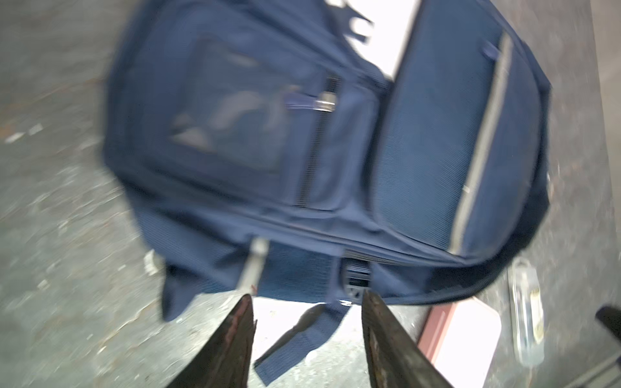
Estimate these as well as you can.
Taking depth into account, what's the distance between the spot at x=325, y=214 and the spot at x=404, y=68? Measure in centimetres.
14.3 centimeters
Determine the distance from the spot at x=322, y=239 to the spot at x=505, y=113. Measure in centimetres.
22.7 centimeters
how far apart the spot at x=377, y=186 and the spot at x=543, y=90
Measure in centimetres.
26.4 centimeters
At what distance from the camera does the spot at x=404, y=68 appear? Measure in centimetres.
19.6 centimeters
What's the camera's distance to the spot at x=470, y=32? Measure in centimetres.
21.8 centimeters
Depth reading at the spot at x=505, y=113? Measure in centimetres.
22.5 centimeters
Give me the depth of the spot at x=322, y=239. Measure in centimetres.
17.9 centimeters
